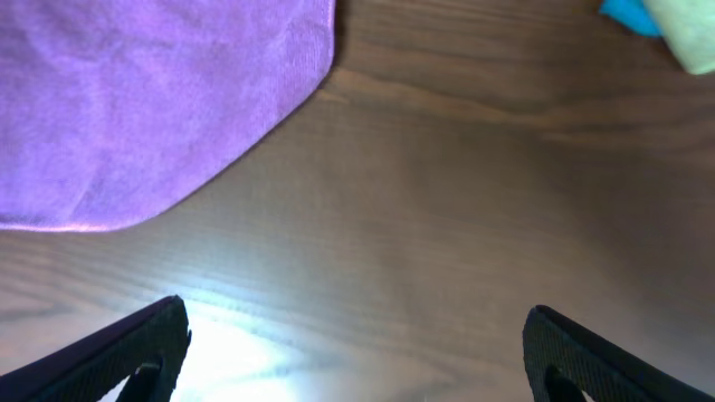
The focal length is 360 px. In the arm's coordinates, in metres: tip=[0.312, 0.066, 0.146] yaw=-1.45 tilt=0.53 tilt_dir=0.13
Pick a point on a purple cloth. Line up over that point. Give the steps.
Purple cloth: at (150, 84)
Going straight down, the gripper lands at: (355, 272)
Gap right in the picture ≈ -0.149 m
Gap up in the picture ≈ 0.132 m
Picture right, in the arm's axes = (cos(yaw), sin(yaw)) = (cos(-1.45), sin(-1.45)) = (0.121, -0.993)
Picture up, in the arm's axes = (-sin(yaw), cos(yaw)) = (0.993, 0.121)
Move = gap right × picture right + gap up × picture up = -0.149 × (0.121, -0.993) + 0.132 × (0.993, 0.121) = (0.113, 0.164) m
Goal = tip + move = (0.312, 0.066) + (0.113, 0.164) = (0.425, 0.230) m
Distance to move = √(0.113² + 0.164²) = 0.199 m
Lined up before the move (within 0.02 m)? 0.199 ≥ 0.02, so no
